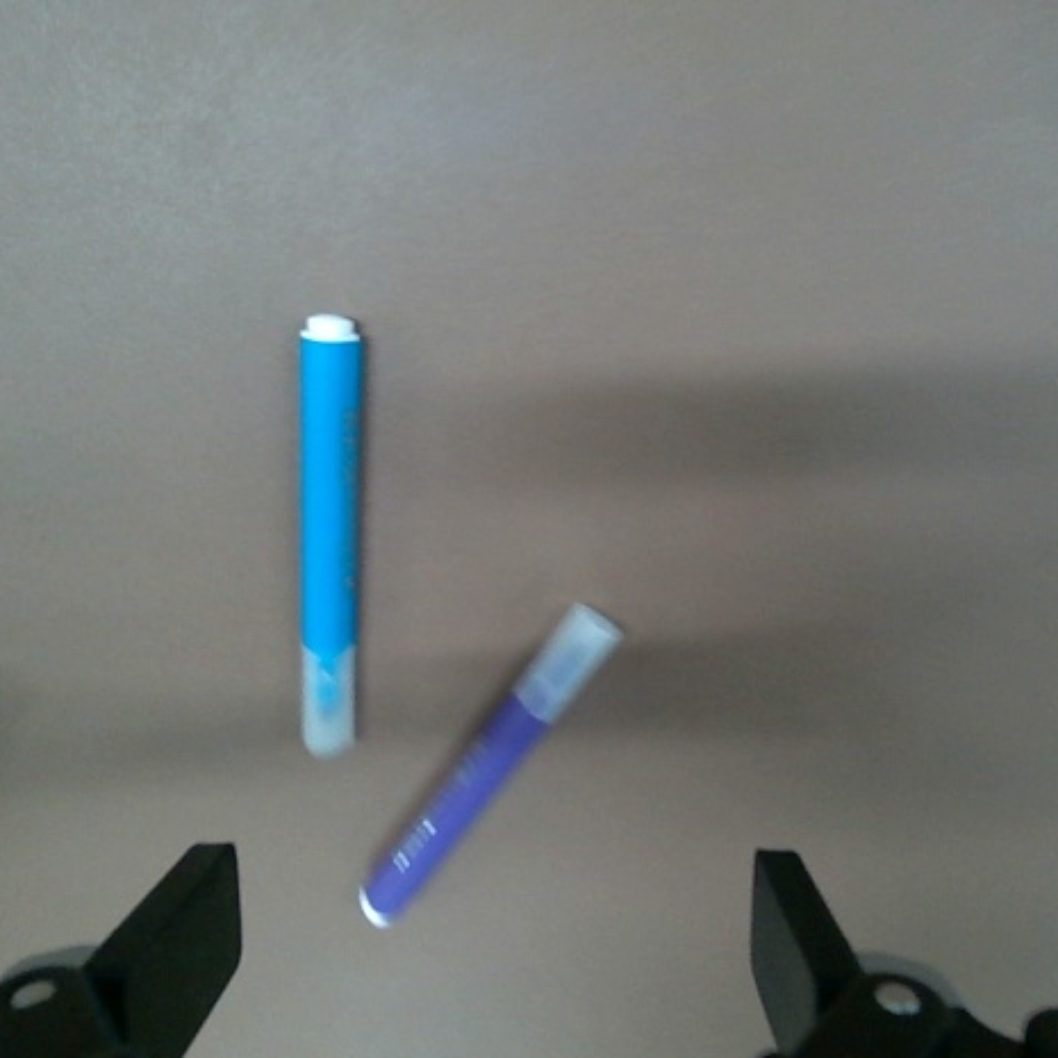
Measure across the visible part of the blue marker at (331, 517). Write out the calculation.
Actual span ≈ 13.7 cm
Edge pixels: (331, 315), (331, 756)
Apparent span = 756 − 315 = 441 px
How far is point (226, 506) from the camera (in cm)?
26.2
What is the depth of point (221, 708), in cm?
28.2
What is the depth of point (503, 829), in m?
0.30
